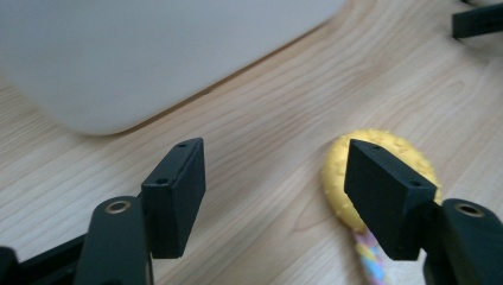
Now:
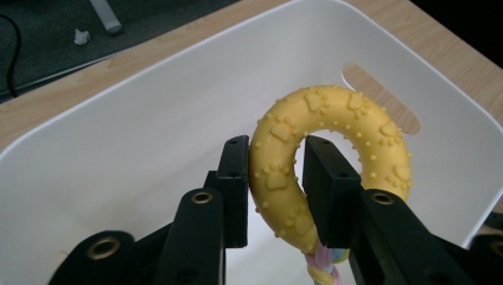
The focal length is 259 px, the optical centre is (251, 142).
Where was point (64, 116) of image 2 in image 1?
out of view
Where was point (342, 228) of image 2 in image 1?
on the gripper
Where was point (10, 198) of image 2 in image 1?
out of view
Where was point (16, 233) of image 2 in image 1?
out of view
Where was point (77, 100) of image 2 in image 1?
out of view
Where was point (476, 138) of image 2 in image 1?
out of view
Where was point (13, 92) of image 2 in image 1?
out of view
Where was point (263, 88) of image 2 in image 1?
out of view
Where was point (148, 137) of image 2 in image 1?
out of view
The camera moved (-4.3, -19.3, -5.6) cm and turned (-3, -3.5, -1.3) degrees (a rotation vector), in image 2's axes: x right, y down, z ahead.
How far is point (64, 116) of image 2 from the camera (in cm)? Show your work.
Match in image 1: out of view, so can't triangulate
Estimated depth: about 13.7 cm
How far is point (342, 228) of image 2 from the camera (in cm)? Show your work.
Match in image 1: it moves with the camera, so can't triangulate
Estimated depth: about 7.8 cm
